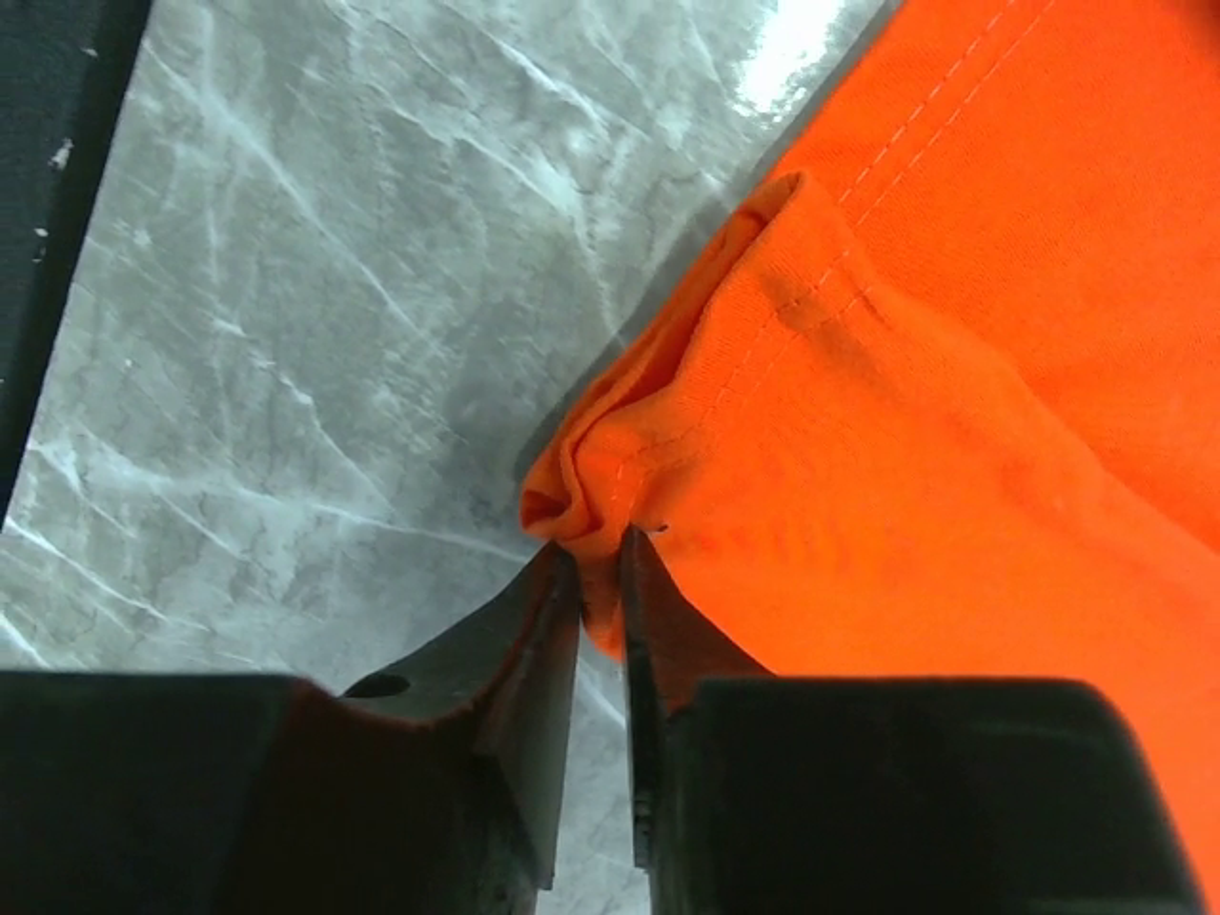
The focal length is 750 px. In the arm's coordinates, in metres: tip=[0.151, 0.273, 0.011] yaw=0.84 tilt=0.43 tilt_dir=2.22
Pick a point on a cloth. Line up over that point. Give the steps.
Cloth: at (908, 429)
Going straight down, the gripper lands at: (598, 546)
Offset right in the picture ≈ 0.058 m
Offset up in the picture ≈ 0.025 m
Picture right, in the arm's axes = (cos(yaw), sin(yaw)) = (cos(0.84), sin(0.84)) = (0.667, 0.745)
Picture up, in the arm's axes = (-sin(yaw), cos(yaw)) = (-0.745, 0.667)
Move = offset right * picture right + offset up * picture up = 0.058 * (0.667, 0.745) + 0.025 * (-0.745, 0.667) = (0.020, 0.060) m
New position = tip + move = (0.151, 0.273) + (0.020, 0.060) = (0.171, 0.333) m
Distance to move = sqrt(0.020^2 + 0.060^2) = 0.063 m
Lined up already (within 0.02 m)? 0.063 >= 0.02, so no
